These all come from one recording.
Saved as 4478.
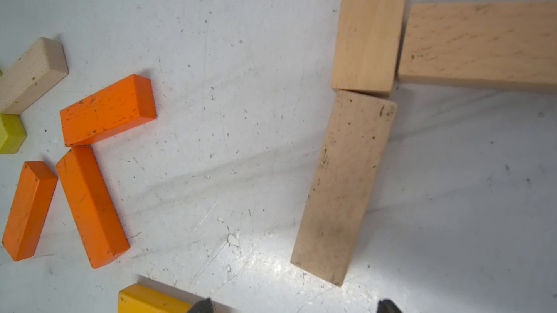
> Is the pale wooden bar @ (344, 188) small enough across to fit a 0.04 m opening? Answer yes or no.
Yes.
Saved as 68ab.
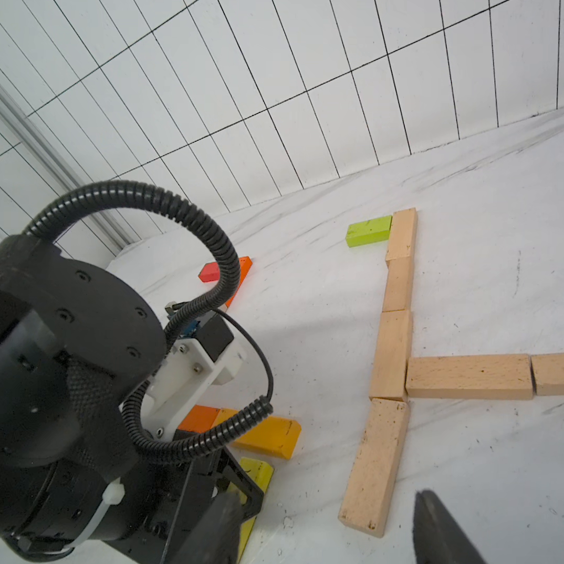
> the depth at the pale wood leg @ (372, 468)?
0.26 m.
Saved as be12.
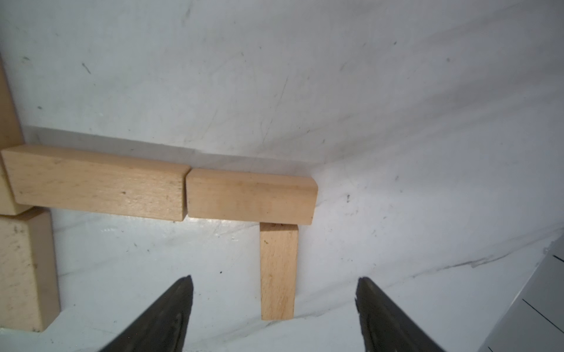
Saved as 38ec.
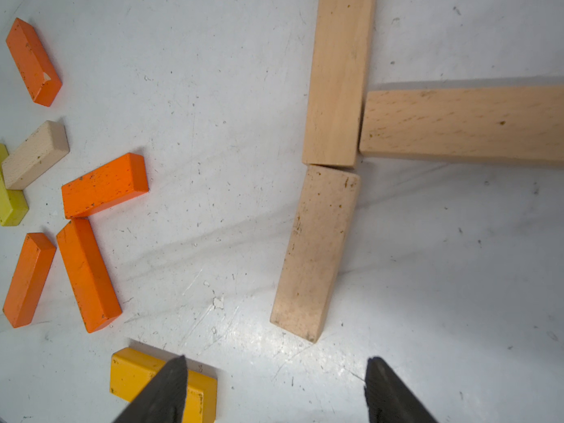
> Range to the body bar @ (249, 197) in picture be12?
0.11 m.
